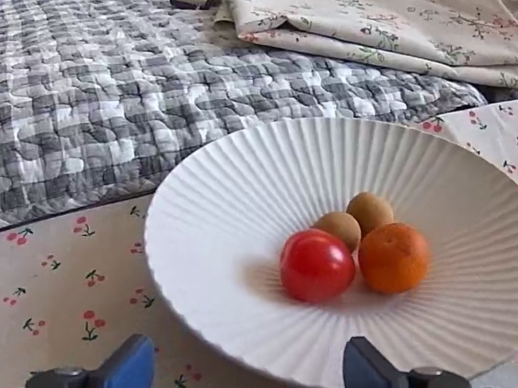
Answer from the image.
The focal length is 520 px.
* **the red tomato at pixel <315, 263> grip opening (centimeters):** 3.7
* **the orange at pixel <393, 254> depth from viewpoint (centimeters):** 25.2
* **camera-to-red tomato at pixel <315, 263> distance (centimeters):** 24.9
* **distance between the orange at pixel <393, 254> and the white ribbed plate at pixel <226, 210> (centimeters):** 9.6
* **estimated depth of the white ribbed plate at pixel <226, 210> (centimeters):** 29.2
